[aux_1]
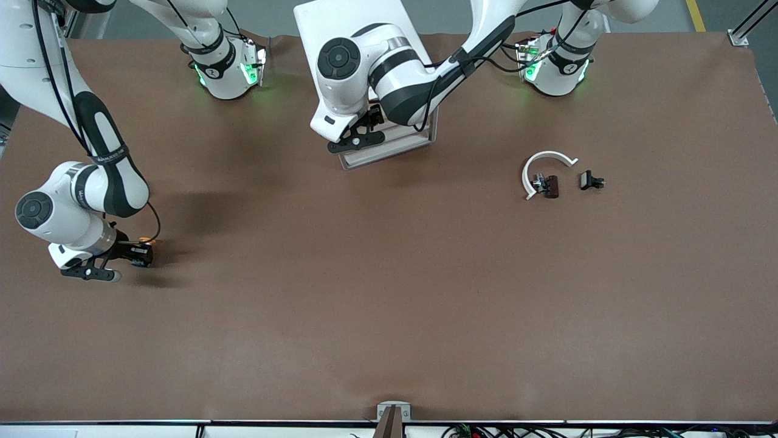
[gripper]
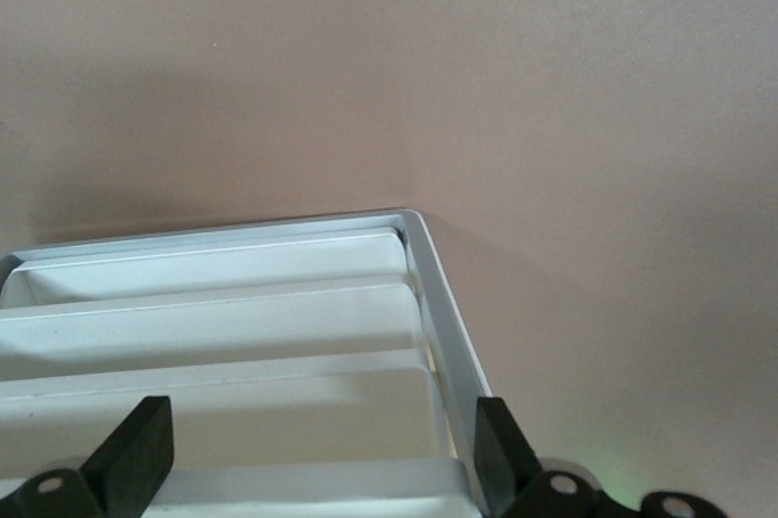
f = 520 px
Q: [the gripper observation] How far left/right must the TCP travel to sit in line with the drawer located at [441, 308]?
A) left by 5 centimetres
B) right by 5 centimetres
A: B) right by 5 centimetres
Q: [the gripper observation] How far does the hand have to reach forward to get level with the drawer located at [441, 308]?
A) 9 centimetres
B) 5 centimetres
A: B) 5 centimetres
